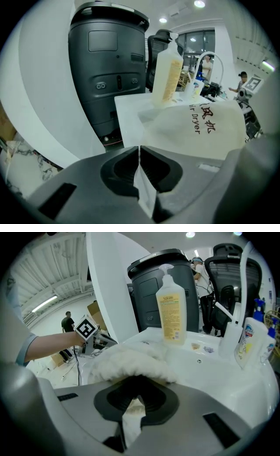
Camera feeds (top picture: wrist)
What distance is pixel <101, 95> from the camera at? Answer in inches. 14.0 inches
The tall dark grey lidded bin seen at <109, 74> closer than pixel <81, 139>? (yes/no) no
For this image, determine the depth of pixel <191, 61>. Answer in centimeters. 332.1 centimeters
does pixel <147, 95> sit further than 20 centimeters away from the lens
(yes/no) yes
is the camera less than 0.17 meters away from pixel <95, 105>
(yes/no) no
